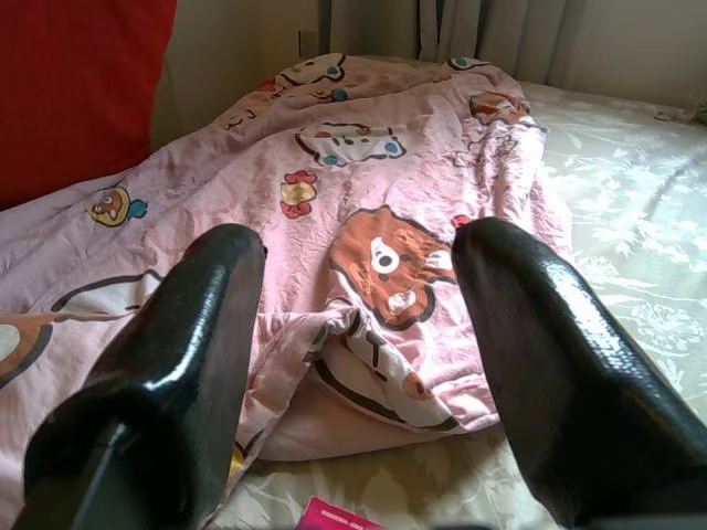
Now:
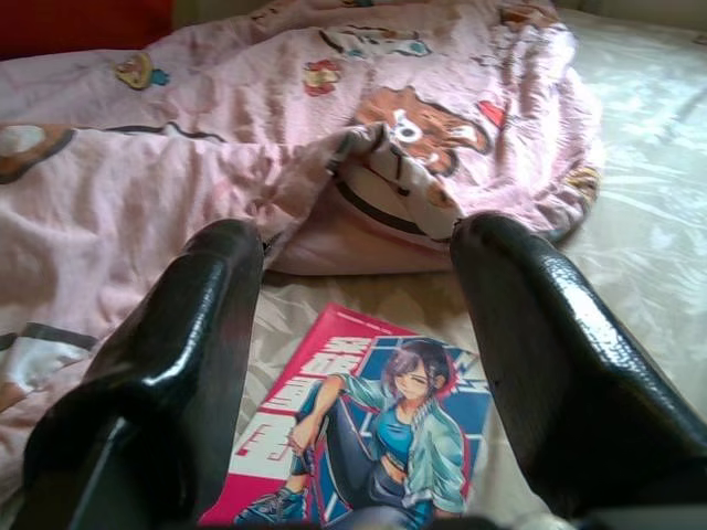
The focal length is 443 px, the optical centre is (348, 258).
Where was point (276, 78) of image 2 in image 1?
[254, 200]
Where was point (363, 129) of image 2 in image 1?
[339, 316]
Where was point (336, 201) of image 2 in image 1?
[315, 379]
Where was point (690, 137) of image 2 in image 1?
[658, 238]
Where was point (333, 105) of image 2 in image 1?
[310, 230]
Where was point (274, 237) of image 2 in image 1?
[255, 437]
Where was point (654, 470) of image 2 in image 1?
on the gripper
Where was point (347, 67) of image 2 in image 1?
[324, 180]
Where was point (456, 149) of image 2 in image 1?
[433, 284]
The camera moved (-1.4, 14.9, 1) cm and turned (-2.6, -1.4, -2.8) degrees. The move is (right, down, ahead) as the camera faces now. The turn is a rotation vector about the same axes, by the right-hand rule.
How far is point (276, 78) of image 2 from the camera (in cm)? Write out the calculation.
Same point in image 1: (254, 200)
Lens distortion: small
Without the rotation = (254, 200) rotated by (2.6, 1.4, 2.8) degrees = (268, 175)
Parallax in y = 175 − 78 = 97 px
Pixels from centre = 175 − 258 = -83 px
Depth = (focal length × move down − pixels from centre × move ahead) / parallax = (443 × 14.9 − (-83) × 1) / 97 = (6600.7 − (-83)) / 97 = 6683.7 / 97 = 68.9 cm
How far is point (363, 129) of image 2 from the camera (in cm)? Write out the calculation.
Same point in image 1: (339, 316)
Lens distortion: small
Without the rotation = (339, 316) rotated by (2.6, 1.4, 2.8) degrees = (348, 295)
Parallax in y = 295 − 129 = 166 px
Pixels from centre = 295 − 258 = 37 px
Depth = (focal length × move down − pixels from centre × move ahead) / parallax = (443 × 14.9 − 37 × 1) / 166 = (6600.7 − 37) / 166 = 6563.7 / 166 = 39.5 cm
